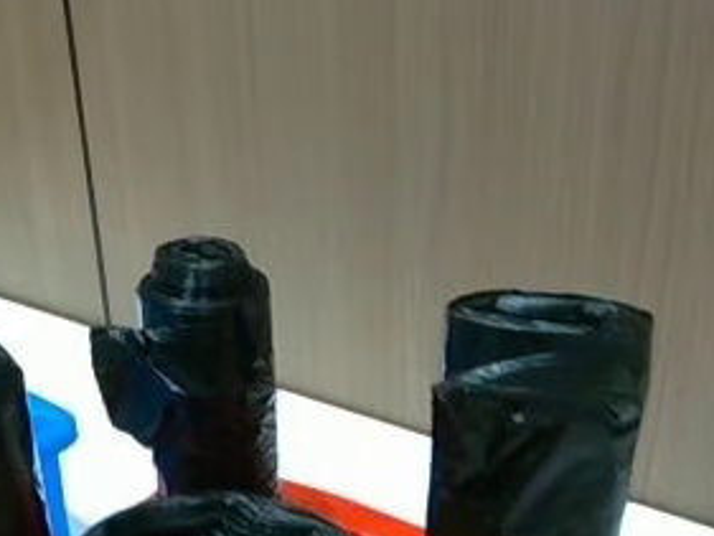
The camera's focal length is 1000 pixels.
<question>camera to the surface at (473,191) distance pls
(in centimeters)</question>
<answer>44.7 cm.</answer>
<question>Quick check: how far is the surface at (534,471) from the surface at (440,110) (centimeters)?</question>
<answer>24.7 cm.</answer>
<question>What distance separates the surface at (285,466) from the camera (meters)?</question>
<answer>0.484 m.</answer>
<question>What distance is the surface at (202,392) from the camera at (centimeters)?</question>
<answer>27.3 cm.</answer>
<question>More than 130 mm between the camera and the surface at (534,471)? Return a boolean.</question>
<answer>True</answer>
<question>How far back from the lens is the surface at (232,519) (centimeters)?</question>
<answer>16.4 cm.</answer>
